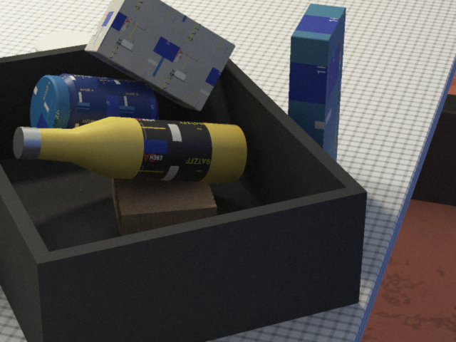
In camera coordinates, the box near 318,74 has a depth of 122.4 cm.
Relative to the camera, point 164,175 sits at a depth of 122.7 cm.
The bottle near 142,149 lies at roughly 119.9 cm from the camera.
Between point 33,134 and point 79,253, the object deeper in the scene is point 33,134.
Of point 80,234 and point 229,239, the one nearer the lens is point 229,239.
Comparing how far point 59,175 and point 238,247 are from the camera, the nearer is point 238,247.
